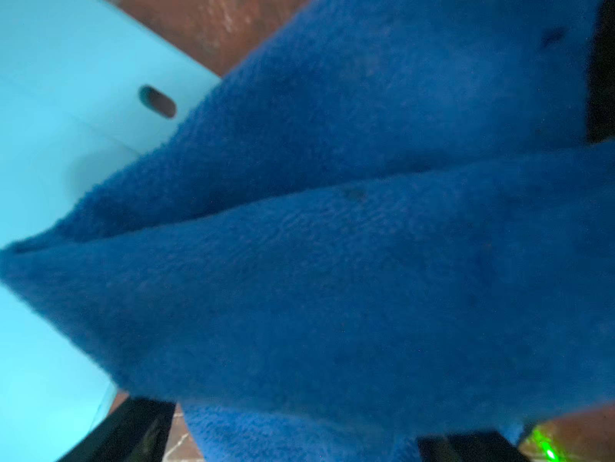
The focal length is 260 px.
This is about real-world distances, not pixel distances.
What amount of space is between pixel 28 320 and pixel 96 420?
0.152 ft

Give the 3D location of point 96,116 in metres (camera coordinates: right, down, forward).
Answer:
(-0.053, -0.027, 0.061)

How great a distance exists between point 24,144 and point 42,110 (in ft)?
0.04

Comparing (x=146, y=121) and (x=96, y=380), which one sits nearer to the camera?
(x=146, y=121)

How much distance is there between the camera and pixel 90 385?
0.294 feet

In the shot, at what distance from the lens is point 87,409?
94 millimetres

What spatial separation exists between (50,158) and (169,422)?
8.6cm

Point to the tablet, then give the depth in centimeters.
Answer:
[6,160], 6.3 centimeters

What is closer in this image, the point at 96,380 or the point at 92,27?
the point at 92,27

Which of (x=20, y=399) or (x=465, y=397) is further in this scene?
(x=20, y=399)

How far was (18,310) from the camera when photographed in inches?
3.00

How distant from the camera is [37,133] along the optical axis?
0.201 ft

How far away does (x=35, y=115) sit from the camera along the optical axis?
0.06 meters

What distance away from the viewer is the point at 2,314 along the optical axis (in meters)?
0.08

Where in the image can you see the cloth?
[326, 259]

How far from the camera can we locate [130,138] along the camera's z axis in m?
0.06

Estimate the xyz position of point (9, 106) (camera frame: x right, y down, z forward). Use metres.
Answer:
(-0.074, -0.029, 0.059)

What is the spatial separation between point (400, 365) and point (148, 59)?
8.8 cm

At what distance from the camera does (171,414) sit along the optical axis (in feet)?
0.29
